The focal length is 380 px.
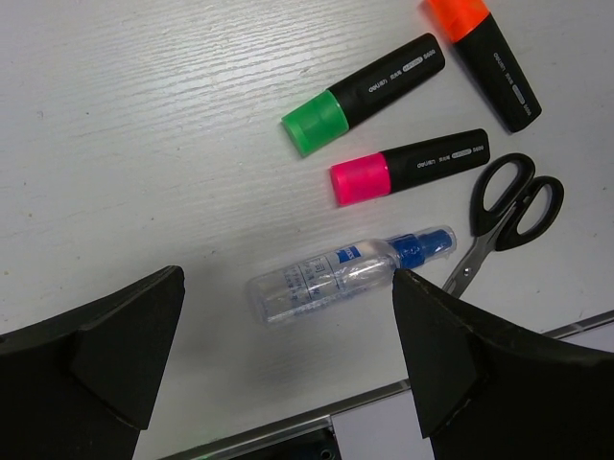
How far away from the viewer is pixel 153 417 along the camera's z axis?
256 mm

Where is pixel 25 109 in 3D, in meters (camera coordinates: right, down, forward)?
(-0.152, -0.069, 0.206)

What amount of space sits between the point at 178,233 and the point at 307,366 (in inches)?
5.04

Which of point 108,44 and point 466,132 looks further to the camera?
point 466,132

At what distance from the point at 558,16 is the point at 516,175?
0.104 meters

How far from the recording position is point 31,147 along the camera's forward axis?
210 mm

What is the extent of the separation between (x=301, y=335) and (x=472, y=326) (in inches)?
7.28

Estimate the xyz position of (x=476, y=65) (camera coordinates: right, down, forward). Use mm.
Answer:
(109, -104, 230)

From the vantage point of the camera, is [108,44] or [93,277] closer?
[108,44]

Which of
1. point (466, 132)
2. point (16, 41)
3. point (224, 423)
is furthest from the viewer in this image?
point (224, 423)

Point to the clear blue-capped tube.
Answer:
(345, 273)

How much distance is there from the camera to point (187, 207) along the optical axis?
23.0 cm

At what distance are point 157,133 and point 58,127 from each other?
0.054 m

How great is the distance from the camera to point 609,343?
0.996ft

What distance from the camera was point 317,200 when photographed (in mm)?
242

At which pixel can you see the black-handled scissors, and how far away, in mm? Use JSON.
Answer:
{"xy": [508, 206], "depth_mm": 257}

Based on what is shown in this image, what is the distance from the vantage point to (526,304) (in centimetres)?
28.5

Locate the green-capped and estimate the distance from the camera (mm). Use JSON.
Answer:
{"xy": [369, 91], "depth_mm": 219}

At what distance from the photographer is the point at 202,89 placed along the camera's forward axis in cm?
21.8

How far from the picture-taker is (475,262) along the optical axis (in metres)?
0.267
